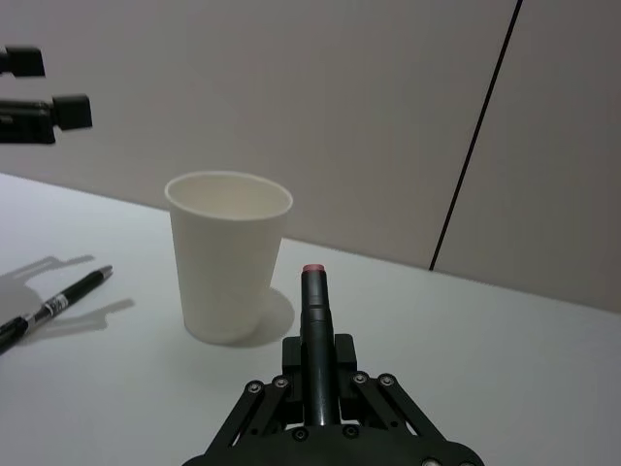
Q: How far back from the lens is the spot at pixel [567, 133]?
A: around 36.0 centimeters
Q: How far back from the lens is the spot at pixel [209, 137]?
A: around 43.4 centimeters
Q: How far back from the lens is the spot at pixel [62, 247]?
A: around 37.5 centimeters
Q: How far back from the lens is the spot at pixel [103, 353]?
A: around 26.7 centimeters
